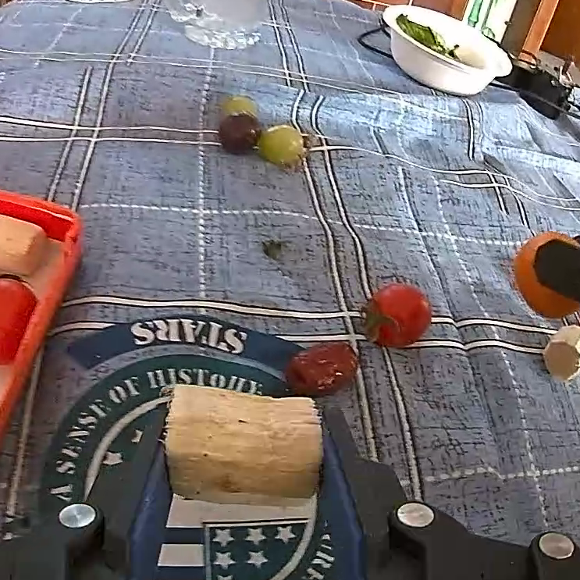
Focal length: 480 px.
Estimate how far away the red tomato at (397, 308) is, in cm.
21.1
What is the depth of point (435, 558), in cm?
6.4
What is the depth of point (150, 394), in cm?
18.2
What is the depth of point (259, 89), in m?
0.33
